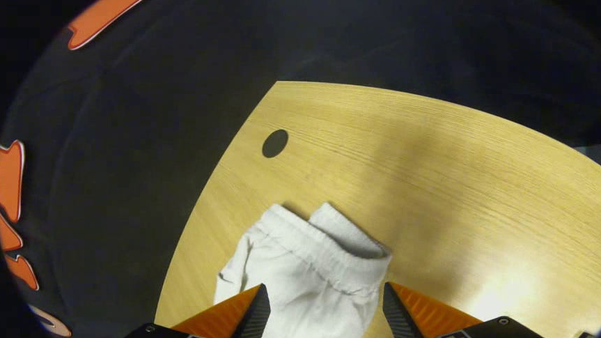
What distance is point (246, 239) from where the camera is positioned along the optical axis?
327 millimetres

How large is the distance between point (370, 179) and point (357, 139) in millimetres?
82

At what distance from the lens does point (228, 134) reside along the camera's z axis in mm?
557

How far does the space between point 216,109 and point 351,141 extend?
0.36 meters

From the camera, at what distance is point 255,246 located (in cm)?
31.7

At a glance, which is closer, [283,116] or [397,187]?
[397,187]

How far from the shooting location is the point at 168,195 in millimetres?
495

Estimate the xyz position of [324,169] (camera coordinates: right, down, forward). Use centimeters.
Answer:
(3.6, 0.0, 33.2)

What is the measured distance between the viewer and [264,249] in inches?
12.00

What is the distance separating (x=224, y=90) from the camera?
50.3cm

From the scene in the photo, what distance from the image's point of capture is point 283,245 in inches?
11.45

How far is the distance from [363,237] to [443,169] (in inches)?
5.37

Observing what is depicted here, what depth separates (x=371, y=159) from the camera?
293mm

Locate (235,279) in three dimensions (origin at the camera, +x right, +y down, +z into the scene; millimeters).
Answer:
(-111, 198, 308)

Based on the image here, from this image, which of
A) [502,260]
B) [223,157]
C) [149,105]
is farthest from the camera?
[223,157]

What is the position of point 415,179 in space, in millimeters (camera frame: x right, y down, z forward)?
(138, 11, 243)

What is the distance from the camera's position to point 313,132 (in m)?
0.39

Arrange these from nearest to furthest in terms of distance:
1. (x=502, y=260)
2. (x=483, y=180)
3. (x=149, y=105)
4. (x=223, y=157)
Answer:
(x=502, y=260), (x=483, y=180), (x=149, y=105), (x=223, y=157)

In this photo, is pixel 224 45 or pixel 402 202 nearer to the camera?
pixel 402 202

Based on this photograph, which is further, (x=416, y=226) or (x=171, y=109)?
(x=171, y=109)

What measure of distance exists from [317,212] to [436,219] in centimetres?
15.5

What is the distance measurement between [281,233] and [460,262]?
0.23 m

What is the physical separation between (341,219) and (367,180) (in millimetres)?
68
